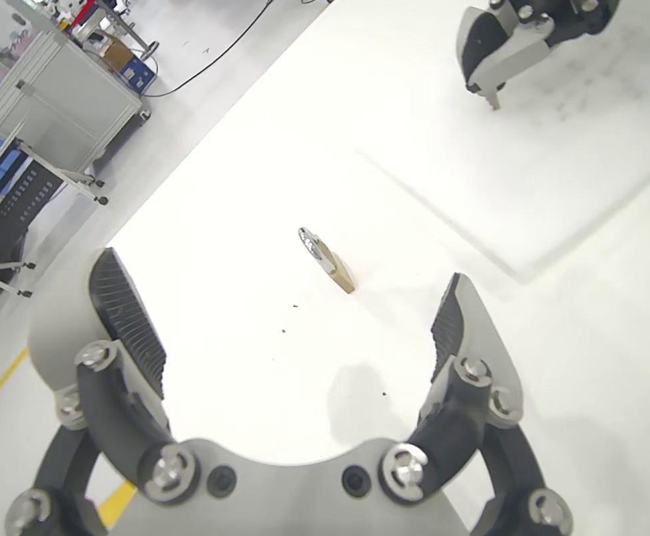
The photo places the padlock located at (327, 262) at a depth of 229mm.
In this photo, of the surface at (563, 145) and the surface at (114, 171), the more distant one is the surface at (114, 171).
Comparing the key located at (493, 102) and the surface at (231, 1), the smaller distance from the camera belongs to the key located at (493, 102).
The camera is separated from the surface at (420, 206) by 263mm.
